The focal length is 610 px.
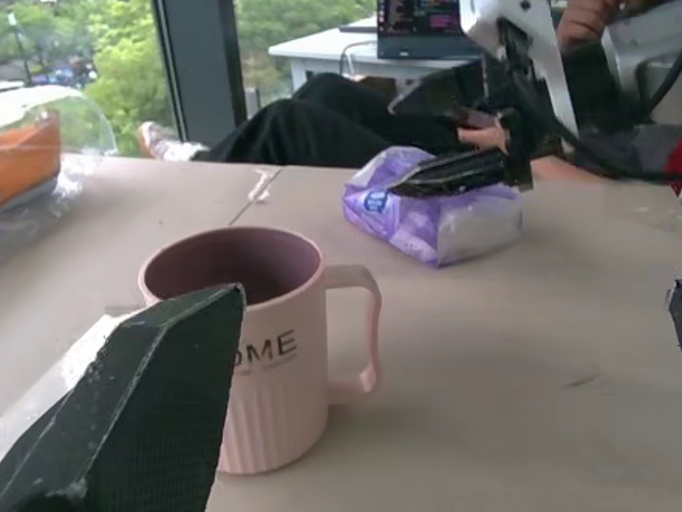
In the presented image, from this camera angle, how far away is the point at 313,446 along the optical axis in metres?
0.31

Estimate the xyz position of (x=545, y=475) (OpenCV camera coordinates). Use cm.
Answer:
(9.8, 10.6, 28.2)

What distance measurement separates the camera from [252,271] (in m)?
0.32

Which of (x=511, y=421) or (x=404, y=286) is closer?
(x=511, y=421)

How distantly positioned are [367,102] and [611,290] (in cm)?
51.0

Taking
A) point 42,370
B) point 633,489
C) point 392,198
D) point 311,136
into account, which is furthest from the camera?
point 311,136

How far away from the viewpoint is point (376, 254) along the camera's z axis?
47.4 centimetres

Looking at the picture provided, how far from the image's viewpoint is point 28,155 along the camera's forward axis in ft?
1.80

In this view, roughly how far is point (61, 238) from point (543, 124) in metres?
0.40

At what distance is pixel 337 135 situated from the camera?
794 millimetres

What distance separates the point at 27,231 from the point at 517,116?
0.42 metres

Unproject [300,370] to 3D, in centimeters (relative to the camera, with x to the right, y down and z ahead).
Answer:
(-1.8, 5.4, 28.7)

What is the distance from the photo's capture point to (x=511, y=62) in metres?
0.34

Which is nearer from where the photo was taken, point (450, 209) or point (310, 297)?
point (310, 297)

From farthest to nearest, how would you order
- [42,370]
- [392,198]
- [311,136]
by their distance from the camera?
[311,136] > [392,198] > [42,370]

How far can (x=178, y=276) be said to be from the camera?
0.30 m

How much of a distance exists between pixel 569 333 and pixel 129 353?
0.35 meters

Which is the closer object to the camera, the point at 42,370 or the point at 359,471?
the point at 359,471

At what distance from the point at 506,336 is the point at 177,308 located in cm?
32.1

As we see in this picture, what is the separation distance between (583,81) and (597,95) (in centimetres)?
1.2

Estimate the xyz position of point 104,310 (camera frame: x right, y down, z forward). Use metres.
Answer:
(-0.162, 0.038, 0.434)

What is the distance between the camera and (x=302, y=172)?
0.65 metres

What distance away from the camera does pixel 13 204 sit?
52.8 cm
